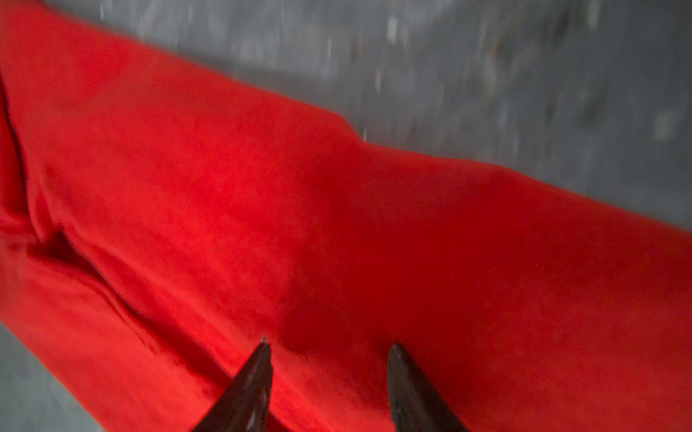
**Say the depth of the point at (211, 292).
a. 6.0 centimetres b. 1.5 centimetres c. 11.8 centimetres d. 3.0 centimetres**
c

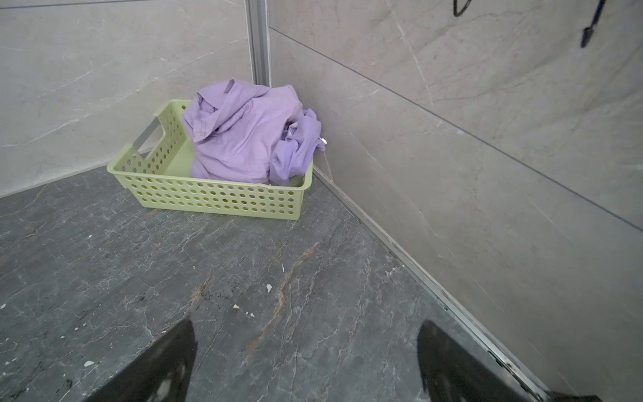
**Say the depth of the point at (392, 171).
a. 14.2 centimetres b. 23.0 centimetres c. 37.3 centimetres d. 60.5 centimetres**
c

